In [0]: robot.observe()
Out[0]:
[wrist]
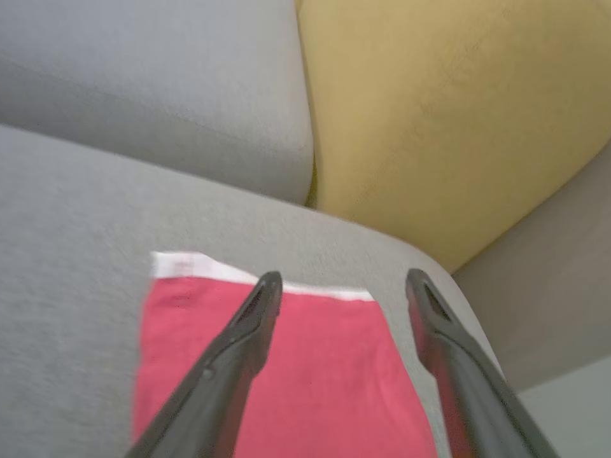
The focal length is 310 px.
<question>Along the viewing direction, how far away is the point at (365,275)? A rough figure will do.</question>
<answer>30 cm</answer>
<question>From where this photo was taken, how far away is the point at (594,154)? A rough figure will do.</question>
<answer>41 cm</answer>
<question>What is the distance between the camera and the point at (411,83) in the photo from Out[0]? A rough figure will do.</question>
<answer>37 cm</answer>
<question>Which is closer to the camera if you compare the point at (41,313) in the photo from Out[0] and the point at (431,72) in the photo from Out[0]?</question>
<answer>The point at (41,313) in the photo from Out[0]</answer>
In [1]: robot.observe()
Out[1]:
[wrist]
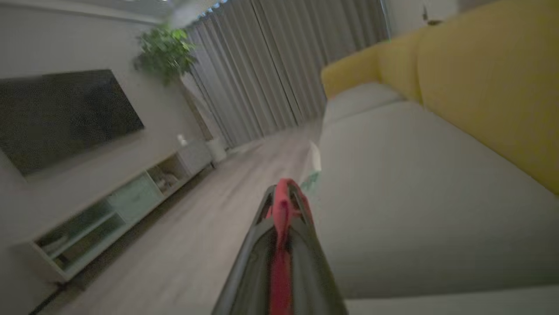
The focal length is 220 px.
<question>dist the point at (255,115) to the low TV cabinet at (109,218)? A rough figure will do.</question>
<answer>248 cm</answer>
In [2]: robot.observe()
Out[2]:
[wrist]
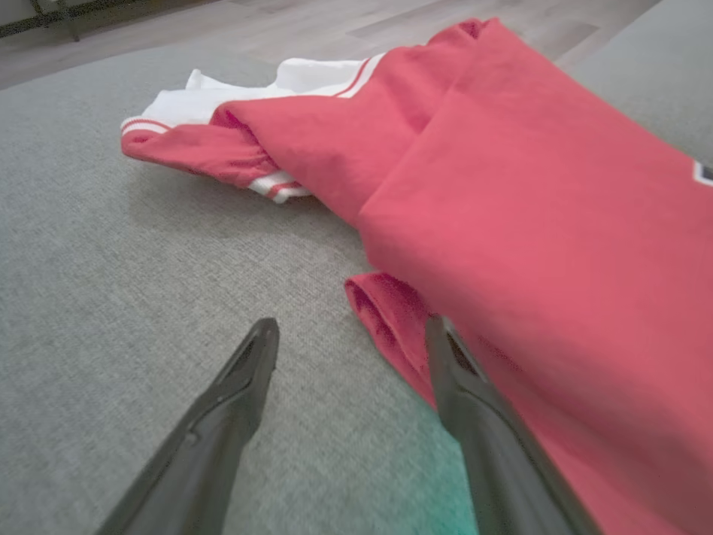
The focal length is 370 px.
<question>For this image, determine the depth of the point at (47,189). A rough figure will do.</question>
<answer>21 cm</answer>
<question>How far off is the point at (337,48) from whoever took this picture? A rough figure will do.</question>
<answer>149 cm</answer>
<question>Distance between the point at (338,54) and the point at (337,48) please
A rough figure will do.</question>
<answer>7 cm</answer>
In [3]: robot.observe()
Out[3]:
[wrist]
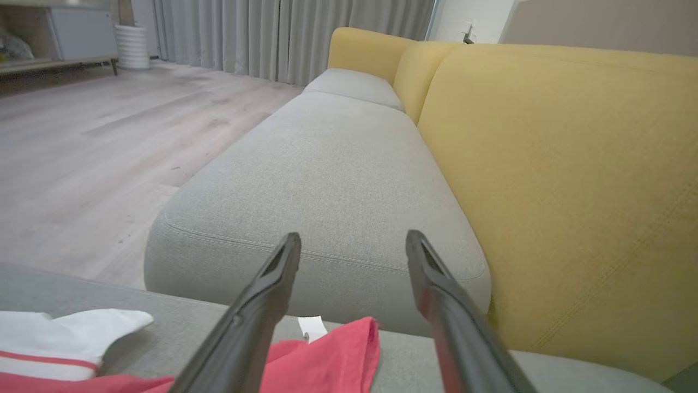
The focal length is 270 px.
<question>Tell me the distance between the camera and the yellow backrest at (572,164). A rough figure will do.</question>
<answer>37 cm</answer>
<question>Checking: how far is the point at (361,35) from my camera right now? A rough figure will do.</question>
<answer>225 cm</answer>
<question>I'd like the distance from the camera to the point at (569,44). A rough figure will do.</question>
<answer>83 cm</answer>
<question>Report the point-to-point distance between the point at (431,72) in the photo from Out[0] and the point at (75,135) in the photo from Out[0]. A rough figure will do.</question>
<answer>41 cm</answer>
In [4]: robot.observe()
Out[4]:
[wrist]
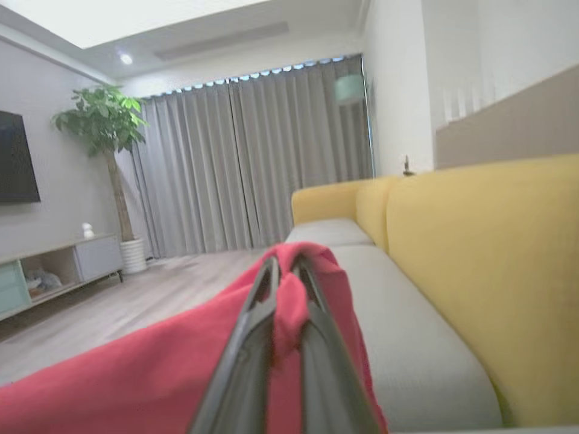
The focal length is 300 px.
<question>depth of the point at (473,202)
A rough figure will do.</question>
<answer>64 cm</answer>
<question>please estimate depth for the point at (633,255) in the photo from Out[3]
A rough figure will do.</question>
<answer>30 cm</answer>
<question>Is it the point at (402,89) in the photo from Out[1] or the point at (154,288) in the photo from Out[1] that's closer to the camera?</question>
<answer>The point at (154,288) in the photo from Out[1]</answer>
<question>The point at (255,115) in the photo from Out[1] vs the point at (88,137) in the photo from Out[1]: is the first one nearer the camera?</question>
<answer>No</answer>
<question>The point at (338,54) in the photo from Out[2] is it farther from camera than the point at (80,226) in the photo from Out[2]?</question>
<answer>Yes</answer>
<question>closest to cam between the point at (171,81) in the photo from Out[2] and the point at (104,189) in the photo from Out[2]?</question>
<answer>The point at (104,189) in the photo from Out[2]</answer>
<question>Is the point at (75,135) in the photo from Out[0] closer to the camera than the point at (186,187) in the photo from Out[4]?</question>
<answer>Yes</answer>
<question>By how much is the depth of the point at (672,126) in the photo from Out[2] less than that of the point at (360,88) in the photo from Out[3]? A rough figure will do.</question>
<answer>118 cm</answer>
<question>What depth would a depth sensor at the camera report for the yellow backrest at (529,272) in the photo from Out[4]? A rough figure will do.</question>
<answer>46 cm</answer>
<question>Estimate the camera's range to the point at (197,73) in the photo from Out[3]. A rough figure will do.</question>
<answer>266 cm</answer>
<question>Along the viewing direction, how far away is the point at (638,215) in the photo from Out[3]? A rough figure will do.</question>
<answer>29 cm</answer>
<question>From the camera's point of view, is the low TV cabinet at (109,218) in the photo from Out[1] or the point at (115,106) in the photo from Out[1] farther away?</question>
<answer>The point at (115,106) in the photo from Out[1]</answer>
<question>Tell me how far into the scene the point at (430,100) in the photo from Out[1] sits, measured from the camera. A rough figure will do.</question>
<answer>106 cm</answer>
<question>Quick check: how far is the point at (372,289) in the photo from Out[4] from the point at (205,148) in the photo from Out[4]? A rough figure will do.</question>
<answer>322 cm</answer>
